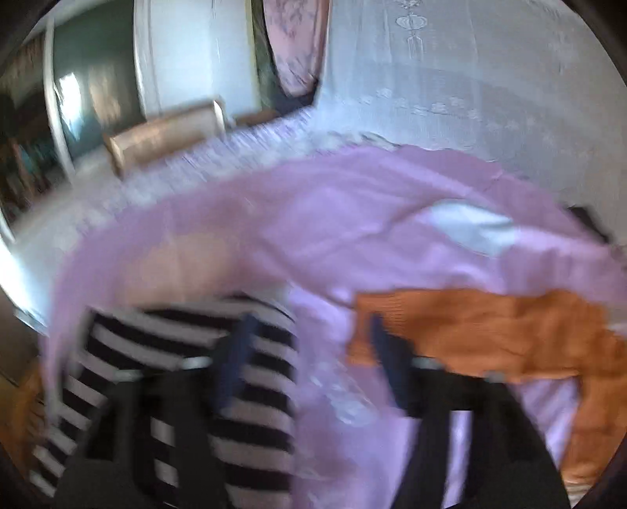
Q: Looking at this photo, is the point at x=137, y=295 or the point at x=379, y=234 farther from where the picture was taken?
A: The point at x=379, y=234
Q: What's the camera-distance offset of the point at x=325, y=150 beyond the point at x=124, y=350? [centimetres]
A: ~34.3 cm
Q: Measure how far the point at x=370, y=275 and the point at x=379, y=234 are from each other. [centimetres]
A: ~6.6 cm
Q: Looking from the camera, how much further away is the point at x=122, y=153 than the point at x=482, y=329? [centimetres]
A: ~62.0 cm
Q: how far between the point at x=325, y=150 and the point at x=124, y=350
[centimetres]
A: ~49.5 cm
Q: Depth estimate for the point at x=370, y=275, please. [centimetres]
A: ~23.2 cm
